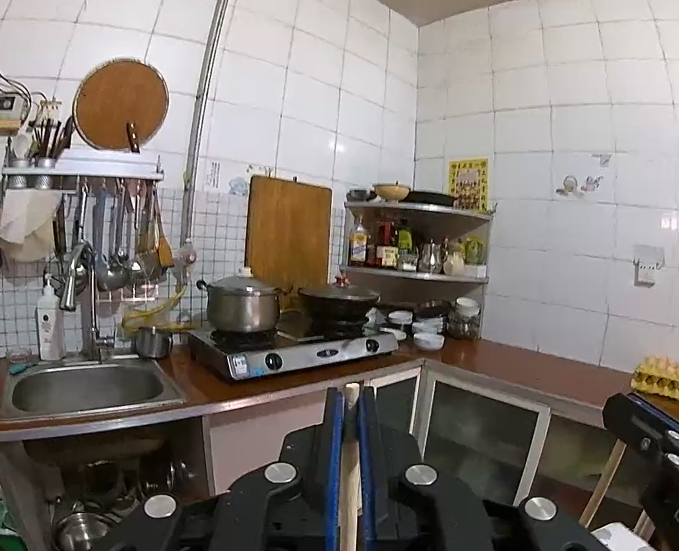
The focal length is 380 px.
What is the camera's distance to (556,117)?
1.583m

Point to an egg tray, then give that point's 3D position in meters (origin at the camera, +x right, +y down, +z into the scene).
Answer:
(667, 379), at (1.190, 0.350, 0.976)

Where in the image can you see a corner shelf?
(418, 239)

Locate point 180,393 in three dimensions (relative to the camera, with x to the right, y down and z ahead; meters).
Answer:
(-0.422, 0.305, 0.918)

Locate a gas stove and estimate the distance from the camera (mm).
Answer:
(294, 348), 1168 mm

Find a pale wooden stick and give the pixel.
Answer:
(348,538)

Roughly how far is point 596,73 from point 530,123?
0.475 meters

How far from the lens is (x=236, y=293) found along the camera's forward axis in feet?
3.790

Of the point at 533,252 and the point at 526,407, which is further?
the point at 533,252

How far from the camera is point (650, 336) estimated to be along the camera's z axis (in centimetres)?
125.1

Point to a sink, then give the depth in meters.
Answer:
[91, 388], 0.856 meters

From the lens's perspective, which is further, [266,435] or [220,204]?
[220,204]

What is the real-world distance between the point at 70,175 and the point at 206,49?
0.764 m

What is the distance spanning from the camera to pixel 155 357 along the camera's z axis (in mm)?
1185

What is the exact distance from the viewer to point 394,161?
2142 mm

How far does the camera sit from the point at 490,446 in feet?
4.193

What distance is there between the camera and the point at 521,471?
3.786 ft

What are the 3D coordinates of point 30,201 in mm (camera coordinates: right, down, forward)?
(-933, -245, 872)

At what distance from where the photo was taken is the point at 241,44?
4.715 ft

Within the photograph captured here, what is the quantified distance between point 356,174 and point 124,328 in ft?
4.363

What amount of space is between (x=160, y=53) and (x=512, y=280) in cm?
189.3

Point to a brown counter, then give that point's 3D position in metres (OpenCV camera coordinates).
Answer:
(524, 370), at (0.722, 0.361, 1.347)

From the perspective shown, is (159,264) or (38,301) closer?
(38,301)
